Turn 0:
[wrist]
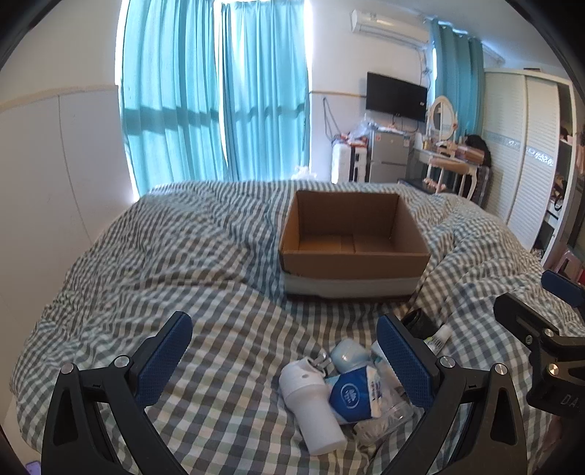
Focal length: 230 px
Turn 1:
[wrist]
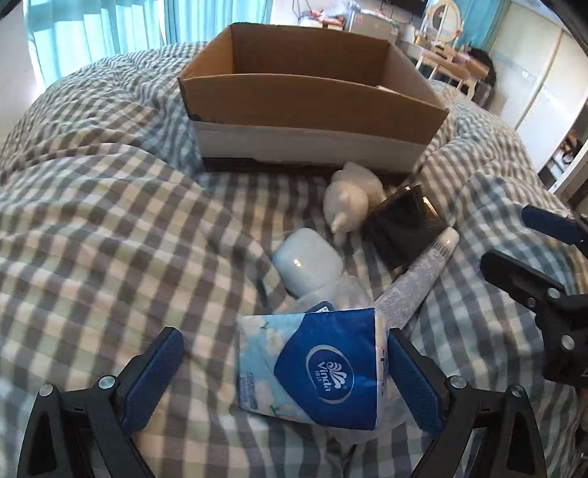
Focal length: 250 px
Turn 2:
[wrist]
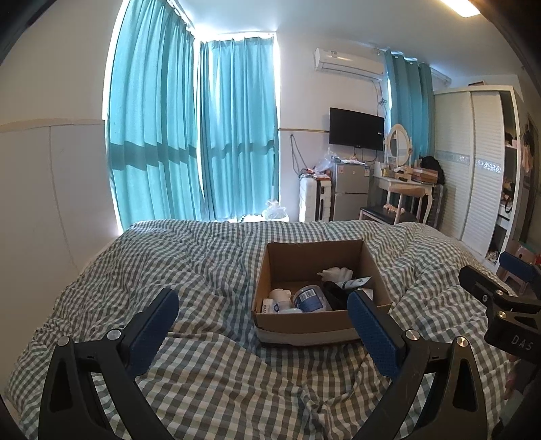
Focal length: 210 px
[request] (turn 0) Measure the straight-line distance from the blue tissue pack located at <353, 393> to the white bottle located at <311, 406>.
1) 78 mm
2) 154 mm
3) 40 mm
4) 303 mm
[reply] 3
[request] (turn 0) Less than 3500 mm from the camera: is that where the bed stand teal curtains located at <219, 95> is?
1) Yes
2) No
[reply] 1
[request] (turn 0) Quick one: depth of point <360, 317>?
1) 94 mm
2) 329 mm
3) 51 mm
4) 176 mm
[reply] 2
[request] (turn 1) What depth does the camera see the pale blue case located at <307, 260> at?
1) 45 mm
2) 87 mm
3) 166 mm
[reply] 3
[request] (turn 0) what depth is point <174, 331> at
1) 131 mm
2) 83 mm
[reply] 2
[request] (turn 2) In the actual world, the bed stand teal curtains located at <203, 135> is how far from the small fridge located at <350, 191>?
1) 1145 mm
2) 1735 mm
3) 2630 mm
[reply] 2
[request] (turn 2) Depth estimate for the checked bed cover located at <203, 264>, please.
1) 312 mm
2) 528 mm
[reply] 2
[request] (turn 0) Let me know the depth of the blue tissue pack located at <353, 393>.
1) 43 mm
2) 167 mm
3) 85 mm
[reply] 2
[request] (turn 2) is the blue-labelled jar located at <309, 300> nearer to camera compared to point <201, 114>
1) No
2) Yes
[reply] 2
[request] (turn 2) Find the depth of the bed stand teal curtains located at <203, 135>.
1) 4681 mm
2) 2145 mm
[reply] 2
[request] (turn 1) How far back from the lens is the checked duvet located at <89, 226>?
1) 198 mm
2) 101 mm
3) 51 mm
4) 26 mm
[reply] 2
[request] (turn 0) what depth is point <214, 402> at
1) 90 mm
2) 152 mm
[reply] 2
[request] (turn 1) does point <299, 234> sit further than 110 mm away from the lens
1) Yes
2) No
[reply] 1
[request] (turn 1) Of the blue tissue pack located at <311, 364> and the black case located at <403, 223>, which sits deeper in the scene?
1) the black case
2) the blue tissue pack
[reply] 1
